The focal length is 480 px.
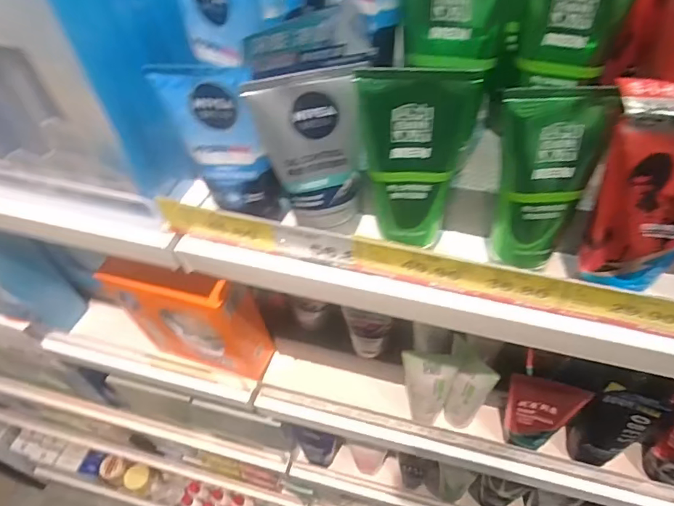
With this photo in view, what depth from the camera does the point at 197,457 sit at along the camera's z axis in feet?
3.527

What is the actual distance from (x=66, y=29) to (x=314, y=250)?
196 mm

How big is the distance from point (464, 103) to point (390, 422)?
1.354 feet

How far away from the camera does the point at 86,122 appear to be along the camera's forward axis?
13.15 inches

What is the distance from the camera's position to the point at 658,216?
256 mm

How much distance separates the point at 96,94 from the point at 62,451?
1412 mm

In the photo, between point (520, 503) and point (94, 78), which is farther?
point (520, 503)

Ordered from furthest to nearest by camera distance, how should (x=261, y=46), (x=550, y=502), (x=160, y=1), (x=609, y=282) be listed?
(x=550, y=502) > (x=160, y=1) > (x=609, y=282) > (x=261, y=46)

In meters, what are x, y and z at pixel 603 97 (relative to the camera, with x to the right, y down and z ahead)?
(0.138, -0.081, 0.238)

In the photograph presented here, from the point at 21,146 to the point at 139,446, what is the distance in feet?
3.129

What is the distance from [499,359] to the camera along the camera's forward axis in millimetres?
531

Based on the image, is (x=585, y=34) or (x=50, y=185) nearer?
(x=585, y=34)

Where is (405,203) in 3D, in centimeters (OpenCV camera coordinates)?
(4.5, -3.2, 30.9)

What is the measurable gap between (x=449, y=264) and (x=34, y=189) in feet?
1.122

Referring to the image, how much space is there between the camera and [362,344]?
1.862 ft

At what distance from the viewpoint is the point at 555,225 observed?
0.975 feet

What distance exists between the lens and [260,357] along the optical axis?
2.027 feet

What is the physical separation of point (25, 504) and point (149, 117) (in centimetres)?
175.1

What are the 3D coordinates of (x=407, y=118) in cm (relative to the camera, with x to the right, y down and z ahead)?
(4.1, -7.7, 27.2)

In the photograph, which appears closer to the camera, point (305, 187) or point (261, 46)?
point (261, 46)

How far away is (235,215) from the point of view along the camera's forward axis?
35.6 cm

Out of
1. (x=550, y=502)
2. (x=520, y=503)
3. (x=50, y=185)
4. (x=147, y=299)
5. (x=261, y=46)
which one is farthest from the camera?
(x=520, y=503)

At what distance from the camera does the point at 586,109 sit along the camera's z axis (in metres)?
0.244
